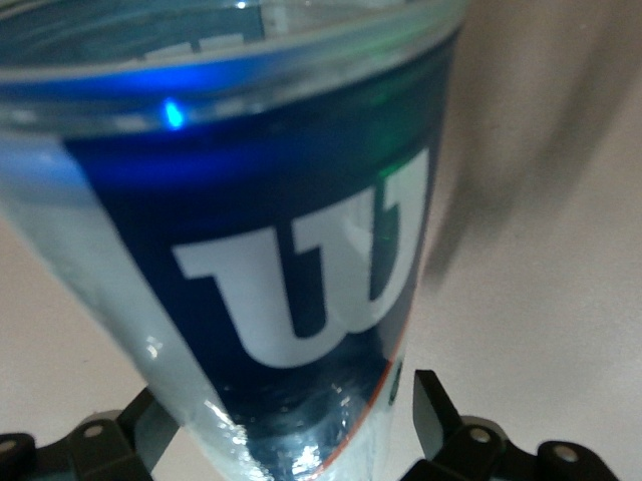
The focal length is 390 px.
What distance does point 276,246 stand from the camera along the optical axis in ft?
0.37

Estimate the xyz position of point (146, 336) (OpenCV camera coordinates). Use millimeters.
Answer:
(-57, 29, 123)

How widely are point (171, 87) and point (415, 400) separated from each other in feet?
0.44

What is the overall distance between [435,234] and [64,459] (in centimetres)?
12.8

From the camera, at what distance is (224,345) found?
4.58 inches

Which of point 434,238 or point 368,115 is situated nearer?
point 368,115

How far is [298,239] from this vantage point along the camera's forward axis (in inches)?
4.53

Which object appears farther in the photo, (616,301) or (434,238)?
(616,301)

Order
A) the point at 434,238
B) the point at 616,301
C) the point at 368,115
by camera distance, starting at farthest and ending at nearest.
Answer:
the point at 616,301 > the point at 434,238 > the point at 368,115

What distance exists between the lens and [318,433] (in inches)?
4.69

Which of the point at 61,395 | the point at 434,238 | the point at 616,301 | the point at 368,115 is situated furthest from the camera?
the point at 61,395

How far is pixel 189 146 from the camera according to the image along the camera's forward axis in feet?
0.36

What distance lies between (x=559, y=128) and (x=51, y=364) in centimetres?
25.5

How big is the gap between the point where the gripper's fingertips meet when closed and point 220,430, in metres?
0.05

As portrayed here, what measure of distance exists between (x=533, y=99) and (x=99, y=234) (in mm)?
131

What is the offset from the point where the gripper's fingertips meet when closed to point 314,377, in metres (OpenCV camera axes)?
(0.007, -0.022, -0.047)

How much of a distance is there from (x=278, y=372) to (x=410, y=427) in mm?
188

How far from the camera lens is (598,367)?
20.6cm

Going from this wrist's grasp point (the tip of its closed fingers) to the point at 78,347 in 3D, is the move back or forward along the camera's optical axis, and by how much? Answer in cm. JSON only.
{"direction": "forward", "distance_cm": 3.1}

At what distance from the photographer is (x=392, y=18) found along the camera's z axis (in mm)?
96

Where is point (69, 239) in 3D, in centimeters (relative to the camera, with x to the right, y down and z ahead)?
(-8.2, -0.2, 12.4)

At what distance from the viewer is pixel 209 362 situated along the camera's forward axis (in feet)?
0.39

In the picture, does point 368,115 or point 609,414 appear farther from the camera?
point 609,414

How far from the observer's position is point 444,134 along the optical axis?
0.11 metres

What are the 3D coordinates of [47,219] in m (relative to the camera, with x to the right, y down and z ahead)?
(-0.090, -0.008, 0.125)

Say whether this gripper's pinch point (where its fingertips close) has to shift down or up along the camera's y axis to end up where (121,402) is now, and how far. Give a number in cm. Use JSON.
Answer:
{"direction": "down", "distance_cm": 3.6}

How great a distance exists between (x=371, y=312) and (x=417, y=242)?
0.100 feet
